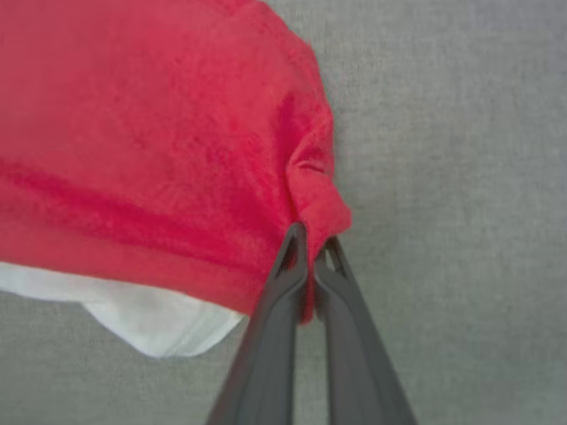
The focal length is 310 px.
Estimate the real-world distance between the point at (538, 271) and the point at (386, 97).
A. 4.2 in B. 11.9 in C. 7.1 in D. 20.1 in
A.
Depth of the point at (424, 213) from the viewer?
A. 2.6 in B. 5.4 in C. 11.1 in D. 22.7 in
B.
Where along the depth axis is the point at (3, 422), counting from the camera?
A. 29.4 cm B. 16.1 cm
B.
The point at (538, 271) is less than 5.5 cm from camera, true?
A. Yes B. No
B.
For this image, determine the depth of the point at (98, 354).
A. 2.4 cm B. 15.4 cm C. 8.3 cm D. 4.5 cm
B.
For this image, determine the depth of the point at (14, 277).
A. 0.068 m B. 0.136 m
B.
